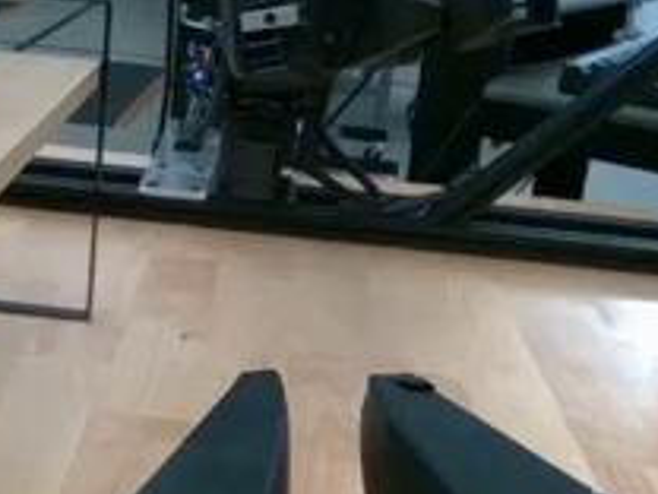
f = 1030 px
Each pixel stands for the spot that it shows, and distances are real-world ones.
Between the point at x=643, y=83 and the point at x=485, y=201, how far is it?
14.4 centimeters
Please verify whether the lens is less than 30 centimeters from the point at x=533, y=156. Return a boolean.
false
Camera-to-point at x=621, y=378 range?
61.7 centimeters
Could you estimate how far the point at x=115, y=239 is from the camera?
72.5 centimeters
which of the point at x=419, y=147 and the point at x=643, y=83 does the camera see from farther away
the point at x=419, y=147
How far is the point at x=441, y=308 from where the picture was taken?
68.2 centimeters
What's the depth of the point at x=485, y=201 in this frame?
82.0 centimeters
